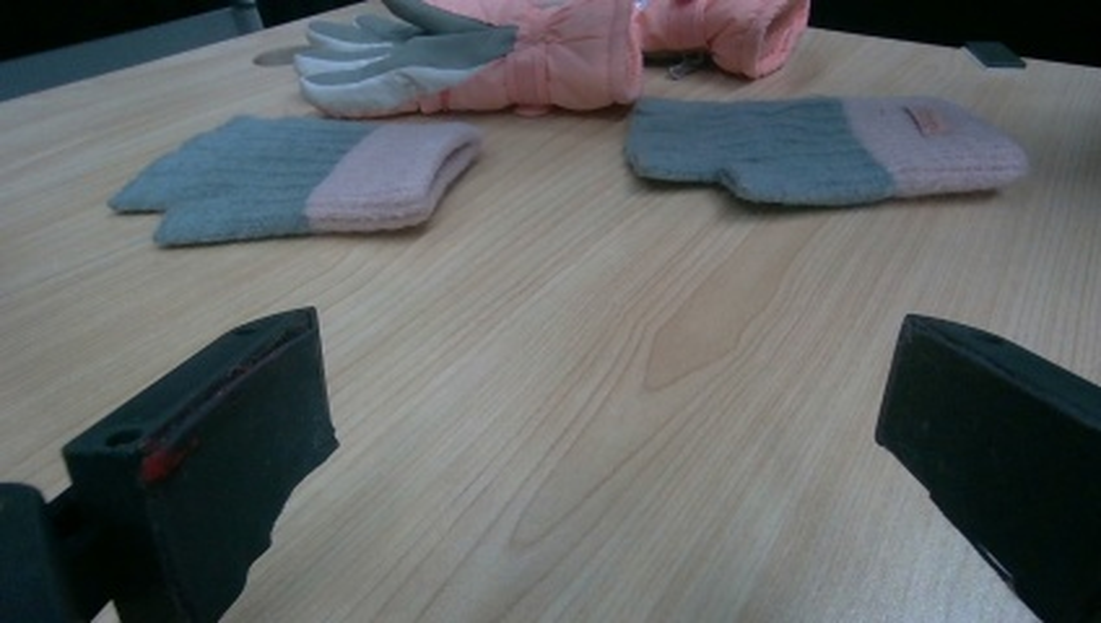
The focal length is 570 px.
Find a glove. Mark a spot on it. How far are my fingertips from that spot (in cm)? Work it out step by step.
Where the fingertips would meet: at (598, 349), depth ≈ 11.4 cm
Glove: at (305, 175), depth ≈ 25.1 cm
Ahead = object depth − fingertip depth = 25.1 − 11.4 = 13.7 cm
Right of the fingertips ≈ -11.9 cm
Down from the fingertips ≈ -6.9 cm
Total distance = √(ahead² + right² + down²) = √(13.7² + (-11.9)² + (-6.9)²) = 19.4 cm
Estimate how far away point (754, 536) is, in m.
0.130
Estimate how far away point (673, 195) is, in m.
0.245
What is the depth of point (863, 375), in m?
0.165
